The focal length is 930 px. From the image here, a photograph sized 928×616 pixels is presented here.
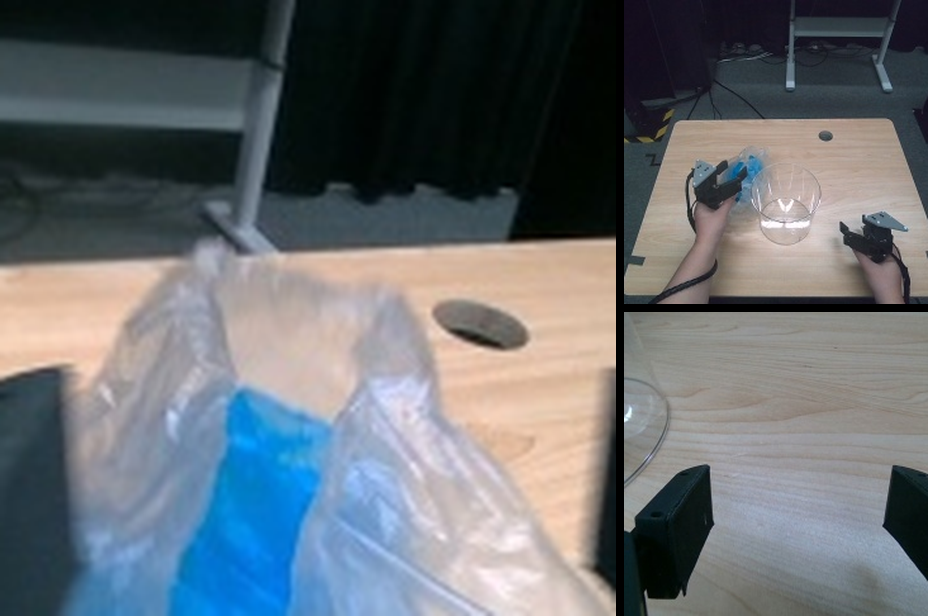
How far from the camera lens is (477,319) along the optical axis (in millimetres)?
475

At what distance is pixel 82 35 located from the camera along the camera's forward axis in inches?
73.75

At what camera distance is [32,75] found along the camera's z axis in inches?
66.90

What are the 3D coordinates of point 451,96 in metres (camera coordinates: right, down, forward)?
(0.359, -0.534, 2.439)

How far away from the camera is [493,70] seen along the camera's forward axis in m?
2.50

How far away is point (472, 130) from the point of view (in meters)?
2.57

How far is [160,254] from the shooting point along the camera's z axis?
188.9 cm

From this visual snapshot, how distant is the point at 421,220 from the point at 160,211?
716mm

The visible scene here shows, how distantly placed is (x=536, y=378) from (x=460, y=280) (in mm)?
96

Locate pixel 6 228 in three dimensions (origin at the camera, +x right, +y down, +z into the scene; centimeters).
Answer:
(-60.3, -15.7, 182.8)

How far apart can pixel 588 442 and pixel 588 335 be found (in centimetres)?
10.7

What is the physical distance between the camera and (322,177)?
2.36m

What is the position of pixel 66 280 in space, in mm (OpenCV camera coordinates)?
(-110, -12, 415)

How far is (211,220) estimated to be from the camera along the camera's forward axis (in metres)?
2.08

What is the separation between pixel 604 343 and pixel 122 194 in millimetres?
1729

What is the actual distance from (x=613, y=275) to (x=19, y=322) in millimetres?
363

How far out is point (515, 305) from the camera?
500 mm
